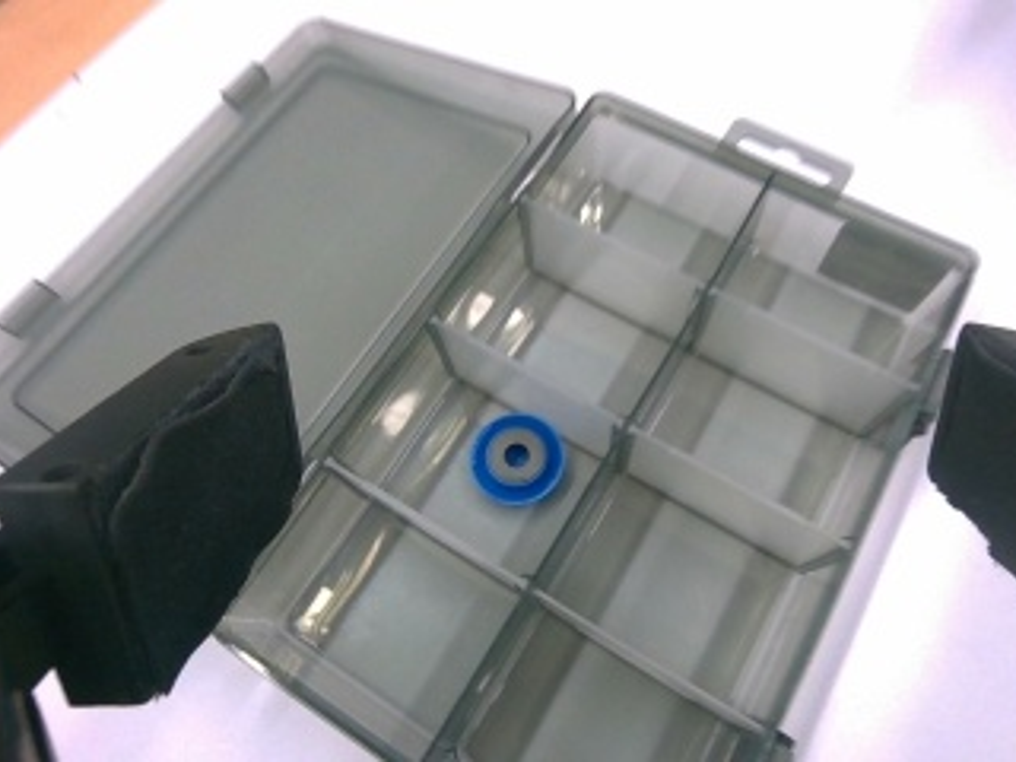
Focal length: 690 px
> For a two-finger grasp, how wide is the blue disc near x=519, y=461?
~2.9 cm.
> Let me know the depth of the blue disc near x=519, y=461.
~21.9 cm.
